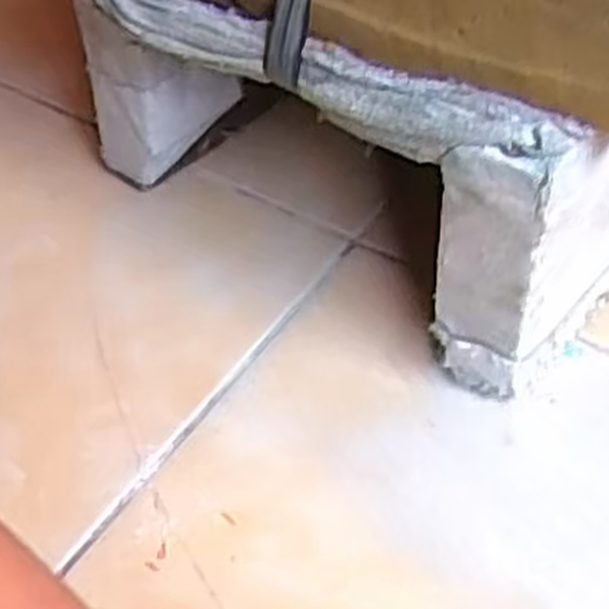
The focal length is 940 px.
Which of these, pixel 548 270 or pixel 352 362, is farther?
pixel 352 362

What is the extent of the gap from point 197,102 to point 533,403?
27.4 cm

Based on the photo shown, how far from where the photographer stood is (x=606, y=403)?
499 mm

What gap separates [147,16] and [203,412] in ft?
0.677

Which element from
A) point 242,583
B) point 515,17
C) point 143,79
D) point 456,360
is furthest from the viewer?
point 143,79

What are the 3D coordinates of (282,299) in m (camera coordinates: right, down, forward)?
(-0.013, -0.003, 0.561)

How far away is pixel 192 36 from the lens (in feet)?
1.533

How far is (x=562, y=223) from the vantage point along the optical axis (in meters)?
0.412

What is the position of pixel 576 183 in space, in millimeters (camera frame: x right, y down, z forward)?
(117, -52, 409)

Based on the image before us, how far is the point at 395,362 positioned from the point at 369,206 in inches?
4.69

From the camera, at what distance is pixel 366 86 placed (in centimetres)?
42.3

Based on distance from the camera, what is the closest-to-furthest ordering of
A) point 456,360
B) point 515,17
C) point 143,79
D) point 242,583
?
1. point 515,17
2. point 242,583
3. point 456,360
4. point 143,79

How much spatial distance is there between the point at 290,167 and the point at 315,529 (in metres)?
0.262

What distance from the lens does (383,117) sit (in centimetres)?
41.5

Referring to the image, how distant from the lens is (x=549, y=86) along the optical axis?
390mm

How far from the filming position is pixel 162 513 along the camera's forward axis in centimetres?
45.5

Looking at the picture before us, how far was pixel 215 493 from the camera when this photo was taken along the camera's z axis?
1.505ft

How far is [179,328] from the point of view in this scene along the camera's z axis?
542 millimetres

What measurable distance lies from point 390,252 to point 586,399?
149 millimetres

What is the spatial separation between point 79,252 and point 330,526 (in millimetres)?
247

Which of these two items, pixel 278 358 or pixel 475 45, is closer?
pixel 475 45

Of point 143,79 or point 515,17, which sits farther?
point 143,79

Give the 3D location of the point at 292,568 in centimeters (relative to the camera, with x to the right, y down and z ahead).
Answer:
(-0.6, 12.1, 43.4)
